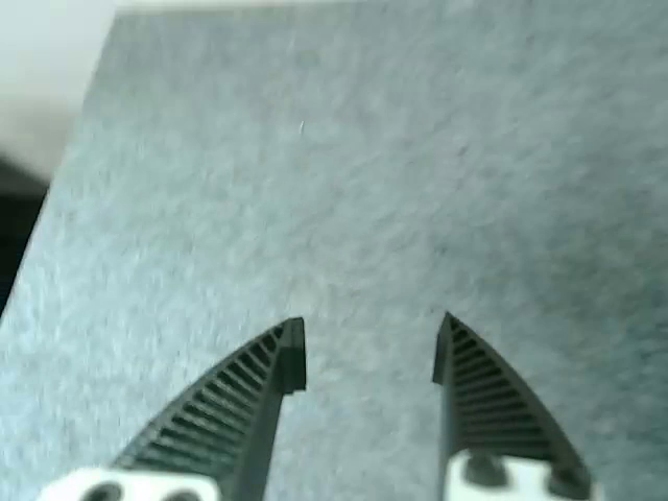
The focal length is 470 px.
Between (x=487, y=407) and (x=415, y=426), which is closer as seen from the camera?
(x=487, y=407)

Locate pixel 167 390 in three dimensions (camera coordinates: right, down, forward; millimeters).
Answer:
(-95, 86, 286)

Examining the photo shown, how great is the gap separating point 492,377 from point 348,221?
18.8cm

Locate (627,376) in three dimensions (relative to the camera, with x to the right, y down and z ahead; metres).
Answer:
(0.147, 0.063, 0.231)

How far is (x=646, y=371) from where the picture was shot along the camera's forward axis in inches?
9.07

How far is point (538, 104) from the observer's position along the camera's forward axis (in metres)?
0.275

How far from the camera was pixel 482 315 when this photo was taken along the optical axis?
0.250m

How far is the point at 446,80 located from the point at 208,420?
0.259 meters

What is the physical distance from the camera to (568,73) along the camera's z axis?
0.275 metres

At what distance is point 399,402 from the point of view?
255 mm

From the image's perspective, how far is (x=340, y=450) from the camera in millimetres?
257

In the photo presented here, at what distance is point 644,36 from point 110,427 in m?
0.387

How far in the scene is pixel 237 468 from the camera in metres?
0.081

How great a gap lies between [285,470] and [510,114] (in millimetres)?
238

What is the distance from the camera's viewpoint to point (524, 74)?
28.1cm

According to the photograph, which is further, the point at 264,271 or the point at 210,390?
the point at 264,271

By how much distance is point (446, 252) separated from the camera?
0.851ft

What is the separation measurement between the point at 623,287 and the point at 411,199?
4.56 inches

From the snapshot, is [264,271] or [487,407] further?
[264,271]

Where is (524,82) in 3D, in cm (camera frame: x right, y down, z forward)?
(11.7, -9.6, 28.0)

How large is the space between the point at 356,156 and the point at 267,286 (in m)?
0.097
